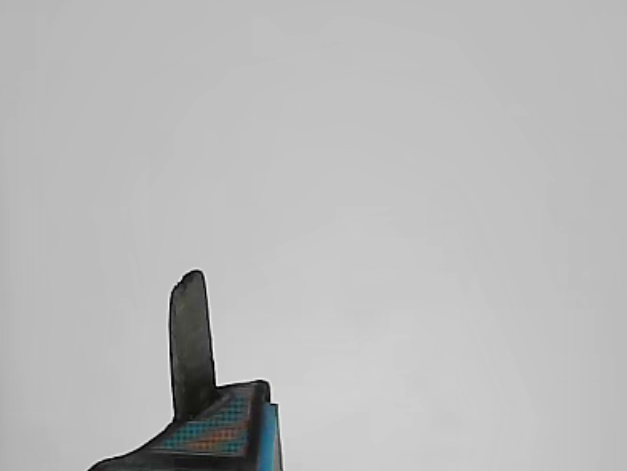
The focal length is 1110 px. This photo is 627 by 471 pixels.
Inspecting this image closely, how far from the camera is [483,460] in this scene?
27.9cm

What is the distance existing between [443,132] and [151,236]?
89 millimetres

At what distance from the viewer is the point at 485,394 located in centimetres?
28.6

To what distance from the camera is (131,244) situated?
1.016 feet

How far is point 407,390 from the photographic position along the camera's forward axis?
28.8 centimetres

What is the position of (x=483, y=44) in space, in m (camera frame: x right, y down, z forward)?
(0.052, -0.058, 0.330)

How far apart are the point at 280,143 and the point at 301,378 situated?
7.1 cm

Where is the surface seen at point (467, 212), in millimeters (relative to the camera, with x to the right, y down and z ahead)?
(43, -6, 308)

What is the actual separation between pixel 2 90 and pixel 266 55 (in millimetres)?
85

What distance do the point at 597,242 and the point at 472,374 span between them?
0.05m

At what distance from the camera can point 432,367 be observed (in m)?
0.29

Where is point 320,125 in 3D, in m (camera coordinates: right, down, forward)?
(0.002, -0.032, 0.322)

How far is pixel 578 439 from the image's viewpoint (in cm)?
27.9

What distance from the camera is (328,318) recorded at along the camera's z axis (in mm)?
297

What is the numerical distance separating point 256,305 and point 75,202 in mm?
63

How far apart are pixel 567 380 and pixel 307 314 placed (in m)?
0.07

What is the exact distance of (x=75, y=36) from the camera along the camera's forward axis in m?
0.34

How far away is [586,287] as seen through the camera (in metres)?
0.30
